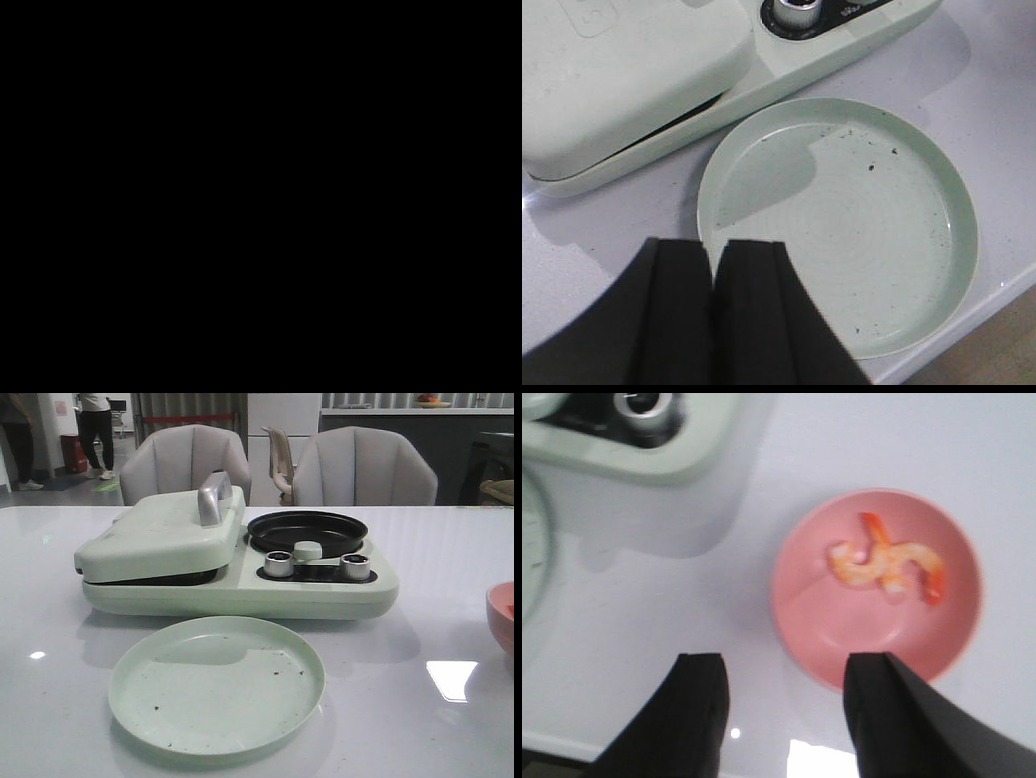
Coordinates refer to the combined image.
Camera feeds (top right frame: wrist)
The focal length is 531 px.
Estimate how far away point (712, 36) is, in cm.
31.8
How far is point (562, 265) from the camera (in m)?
0.36
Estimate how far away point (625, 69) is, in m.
0.31
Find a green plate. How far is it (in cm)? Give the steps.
Location: (932, 280)
Edges: (725, 139), (964, 293)
Span in pixels = sqrt((964 - 725)^2 + (293 - 139)^2) = 284 px
Real span ≈ 18.4 cm
Depth = focal length * real span / span in pixels = 531 * 18.4 / 284 = 34.4 cm
